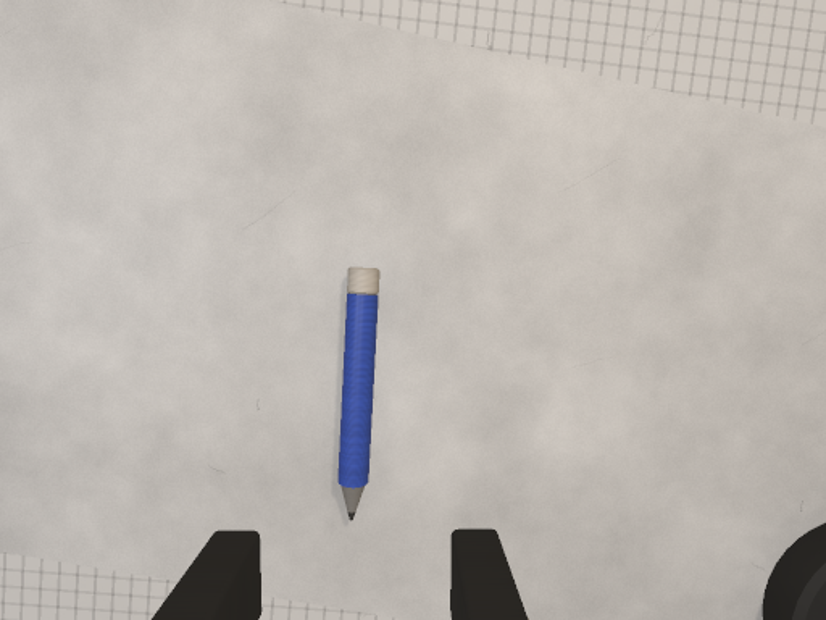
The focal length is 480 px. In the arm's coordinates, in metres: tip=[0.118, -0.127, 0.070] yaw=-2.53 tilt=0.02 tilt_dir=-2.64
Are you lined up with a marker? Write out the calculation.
Marker: pixel (358, 383)
Going straight down, the gripper lands at: (378, 407)
Gap right in the picture ≈ -0.008 m
Gap up in the picture ≈ 0.014 m
Picture right, in the arm's axes = (cos(yaw), sin(yaw)) = (cos(-2.53), sin(-2.53)) = (-0.819, -0.574)
Picture up, in the arm's axes = (-sin(yaw), cos(yaw)) = (0.574, -0.819)
Move = gap right × picture right + gap up × picture up = -0.008 × (-0.819, -0.574) + 0.014 × (0.574, -0.819) = (0.015, -0.007) m
New position = tip + move = (0.118, -0.127) + (0.015, -0.007) = (0.133, -0.134) m
Distance to move = √(0.015² + (-0.007)²) = 0.017 m
Lined up (within 0.02 m)? 0.017 < 0.02, so yes
